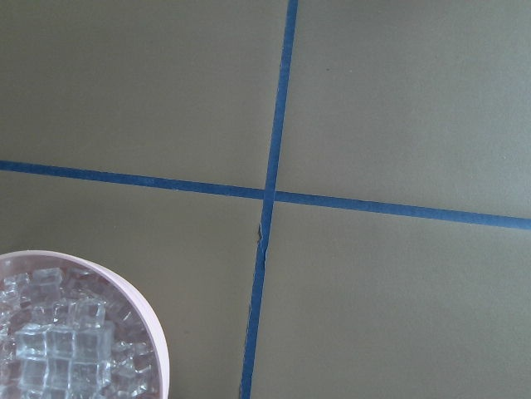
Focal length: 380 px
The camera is 377 millimeters above the tabletop.
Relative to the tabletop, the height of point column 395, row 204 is 0 millimeters.
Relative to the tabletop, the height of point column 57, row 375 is 63 millimeters.
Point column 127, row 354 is 54 millimeters above the tabletop.
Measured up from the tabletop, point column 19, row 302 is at 54 millimeters.
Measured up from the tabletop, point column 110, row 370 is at 59 millimeters.
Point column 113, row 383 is 59 millimeters above the tabletop.
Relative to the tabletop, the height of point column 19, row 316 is 51 millimeters.
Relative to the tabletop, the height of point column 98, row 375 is 60 millimeters.
